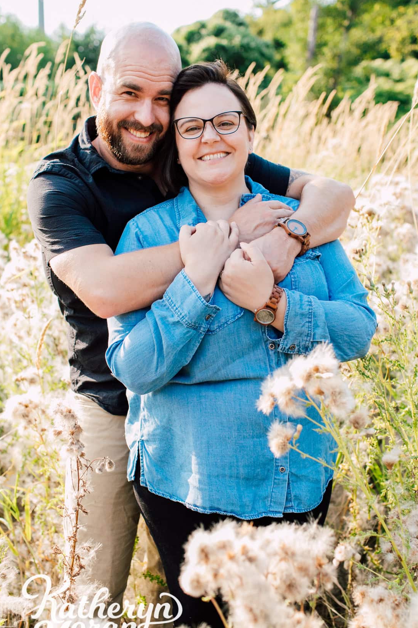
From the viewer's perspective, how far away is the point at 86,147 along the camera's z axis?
7.40 feet

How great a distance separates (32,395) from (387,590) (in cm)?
132

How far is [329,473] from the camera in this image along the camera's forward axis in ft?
6.30

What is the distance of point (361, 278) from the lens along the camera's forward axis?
2.85m

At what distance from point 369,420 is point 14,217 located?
4.22 m

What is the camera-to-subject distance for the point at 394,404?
2.28 metres

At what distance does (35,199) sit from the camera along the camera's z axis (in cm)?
200

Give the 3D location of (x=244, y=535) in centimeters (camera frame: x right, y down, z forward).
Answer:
(7, 41, 102)

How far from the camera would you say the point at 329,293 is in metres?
1.94

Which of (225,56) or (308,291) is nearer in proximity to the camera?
(308,291)

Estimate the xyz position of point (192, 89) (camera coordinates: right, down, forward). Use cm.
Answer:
(-6, -84, 204)

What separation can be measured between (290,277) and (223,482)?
2.33 feet

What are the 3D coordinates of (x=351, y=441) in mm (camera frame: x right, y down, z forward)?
(484, 429, 1865)

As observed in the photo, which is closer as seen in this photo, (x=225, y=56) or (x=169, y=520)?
(x=169, y=520)

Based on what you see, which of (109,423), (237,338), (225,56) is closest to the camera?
(237,338)

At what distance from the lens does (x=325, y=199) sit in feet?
7.01

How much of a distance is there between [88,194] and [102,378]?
0.72 metres

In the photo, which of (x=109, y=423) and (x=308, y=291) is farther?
(x=109, y=423)

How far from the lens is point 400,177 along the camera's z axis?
12.3 ft

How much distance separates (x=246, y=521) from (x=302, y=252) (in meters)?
0.92

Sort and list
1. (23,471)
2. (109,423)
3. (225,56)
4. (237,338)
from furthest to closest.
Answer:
1. (225,56)
2. (23,471)
3. (109,423)
4. (237,338)

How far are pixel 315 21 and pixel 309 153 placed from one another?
18.2m

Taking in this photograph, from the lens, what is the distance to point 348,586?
7.54 ft
